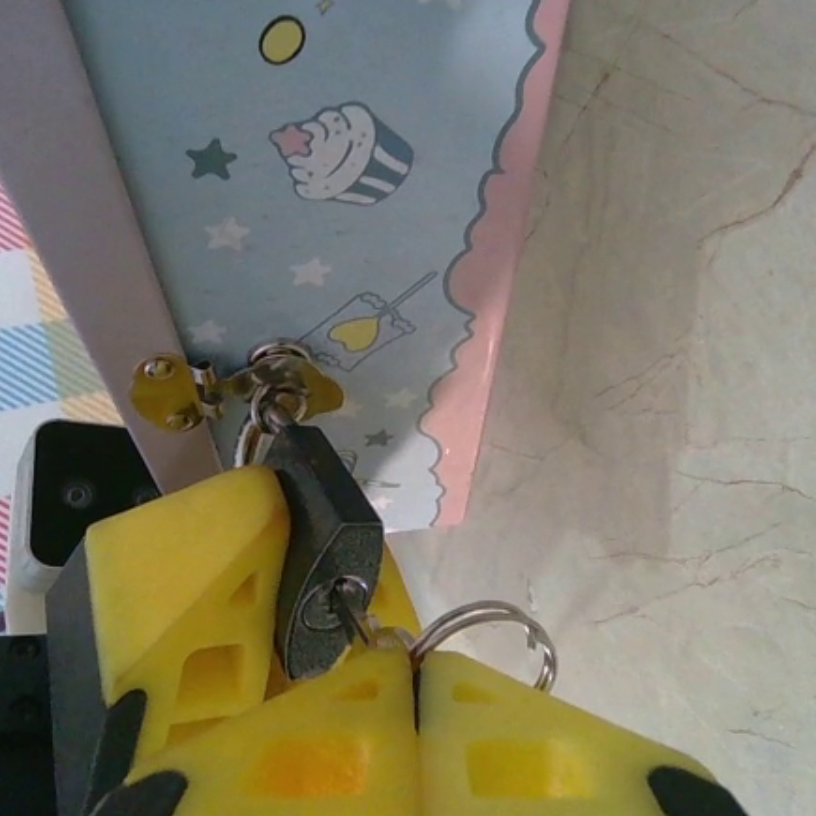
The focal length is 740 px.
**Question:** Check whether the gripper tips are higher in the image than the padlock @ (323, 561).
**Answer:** No

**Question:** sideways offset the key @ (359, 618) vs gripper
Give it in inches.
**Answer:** Left by 0.3 in

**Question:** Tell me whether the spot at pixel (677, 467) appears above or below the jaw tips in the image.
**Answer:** Above

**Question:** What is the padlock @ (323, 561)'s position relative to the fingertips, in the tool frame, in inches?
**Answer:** Left by 0.5 in, up by 0.1 in and forward by 0.9 in

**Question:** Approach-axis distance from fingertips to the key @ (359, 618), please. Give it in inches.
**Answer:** 1.0 in

